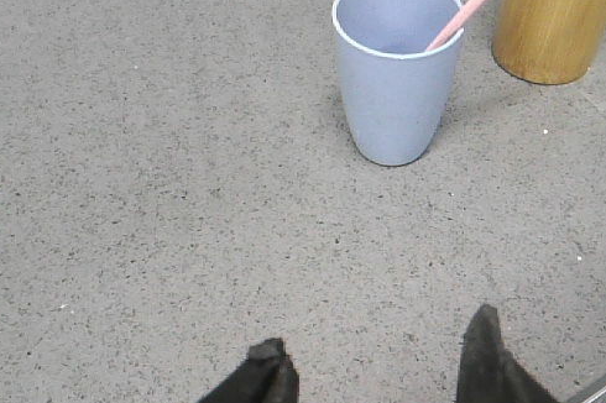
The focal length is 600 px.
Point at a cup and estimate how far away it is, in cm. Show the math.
Position in the image: (396, 84)
Endpoints: (338, 75), (455, 64)
Apparent span = sqrt((455 - 338)^2 + (75 - 64)^2) = 118 px
Real span: about 7.1 cm
Distance from the camera = focal length * real span / apparent span = 600 * 7.1 / 118 = 36.1 cm
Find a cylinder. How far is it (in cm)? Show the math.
Position in the image: (553, 19)
Endpoints: (496, 30), (602, 30)
Apparent span = 602 - 496 = 106 px
Real span: about 7.9 cm
Distance from the camera = focal length * real span / apparent span = 600 * 7.9 / 106 = 44.7 cm
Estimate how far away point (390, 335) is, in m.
0.355
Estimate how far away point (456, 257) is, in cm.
38.8
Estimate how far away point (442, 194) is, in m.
0.417
